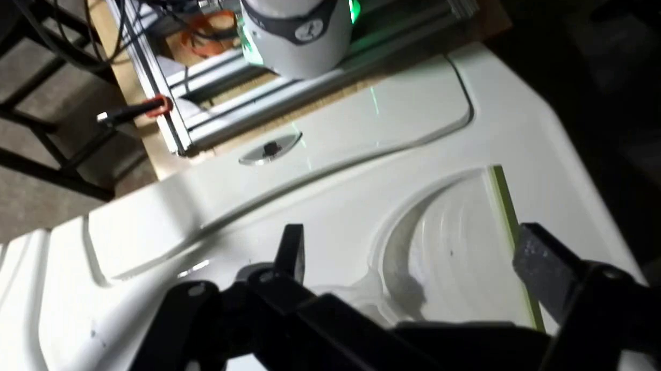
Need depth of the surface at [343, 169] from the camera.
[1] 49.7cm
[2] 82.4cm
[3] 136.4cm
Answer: 1
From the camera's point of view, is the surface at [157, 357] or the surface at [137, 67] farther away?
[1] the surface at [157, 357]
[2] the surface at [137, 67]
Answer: 2
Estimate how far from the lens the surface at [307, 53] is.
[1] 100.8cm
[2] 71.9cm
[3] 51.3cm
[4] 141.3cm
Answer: 3
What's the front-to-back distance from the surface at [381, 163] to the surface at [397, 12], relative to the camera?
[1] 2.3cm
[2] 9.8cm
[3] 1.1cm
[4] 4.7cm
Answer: 2
